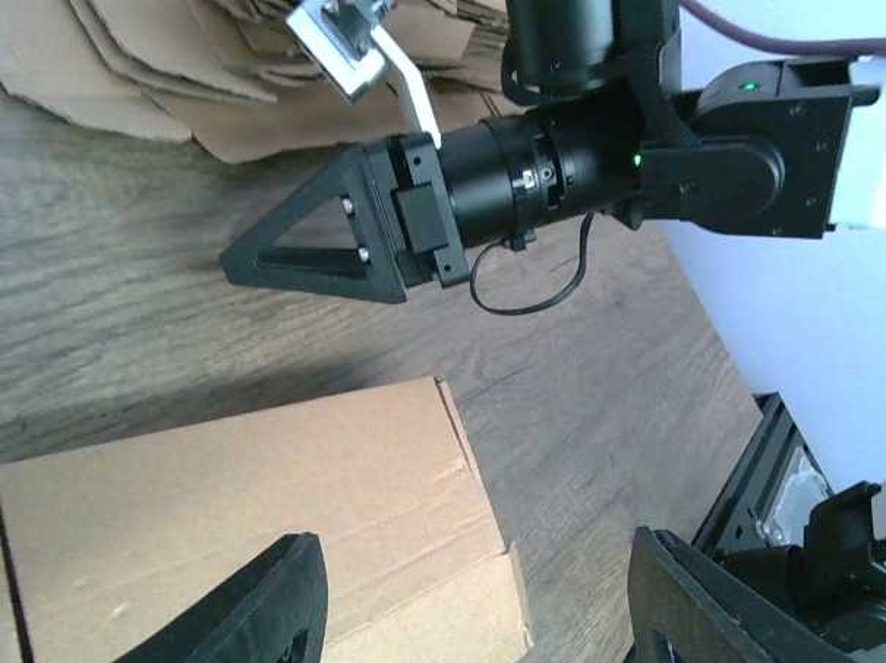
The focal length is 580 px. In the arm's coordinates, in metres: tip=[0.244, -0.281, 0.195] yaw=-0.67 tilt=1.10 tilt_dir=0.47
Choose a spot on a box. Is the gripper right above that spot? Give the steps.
Box: pixel (125, 530)
Going straight down, the gripper lands at: (175, 626)
Error right in the image ≈ -0.034 m
Error up in the image ≈ 0.022 m
Image right, in the arm's axes = (cos(yaw), sin(yaw)) = (cos(-0.67), sin(-0.67)) = (0.784, -0.621)
Image up, in the arm's axes = (-sin(yaw), cos(yaw)) = (0.621, 0.784)
Move = error right × image right + error up × image up = -0.034 × (0.784, -0.621) + 0.022 × (0.621, 0.784) = (-0.013, 0.038) m
Target = tip + move = (0.244, -0.281) + (-0.013, 0.038) = (0.231, -0.243) m
Length of the move = √((-0.013)² + 0.038²) = 0.040 m
Lined up (within 0.02 m)? 0.040 ≥ 0.02, so no
